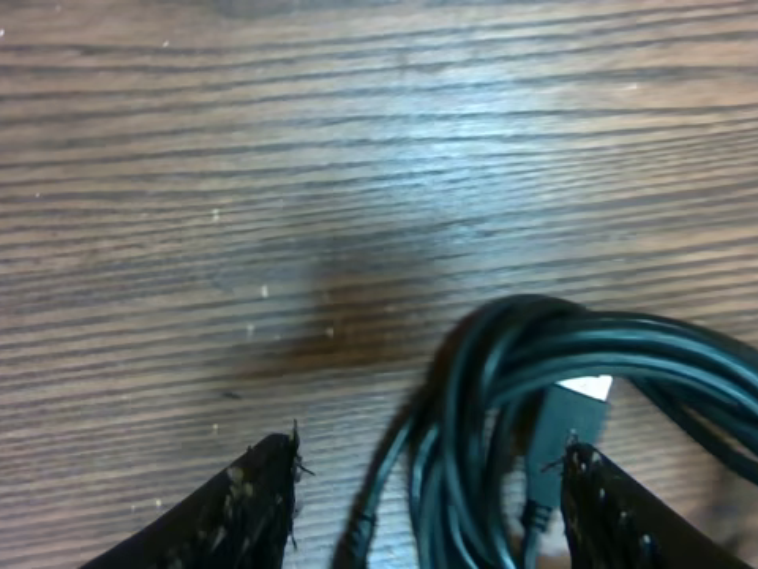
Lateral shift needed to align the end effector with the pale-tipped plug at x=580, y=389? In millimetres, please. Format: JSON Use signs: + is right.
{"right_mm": 36}
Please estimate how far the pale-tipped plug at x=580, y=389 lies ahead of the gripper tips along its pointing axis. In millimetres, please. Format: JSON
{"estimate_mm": 32}
